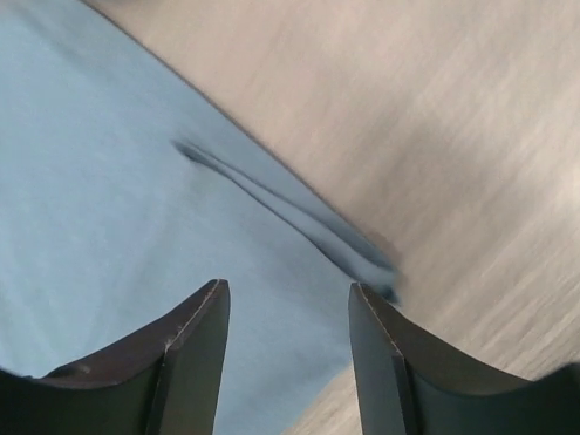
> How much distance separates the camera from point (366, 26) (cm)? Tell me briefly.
Estimated at 20.4 cm.
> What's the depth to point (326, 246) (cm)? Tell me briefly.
Around 22.3 cm.
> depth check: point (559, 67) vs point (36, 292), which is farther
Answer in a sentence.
I'd go with point (36, 292).
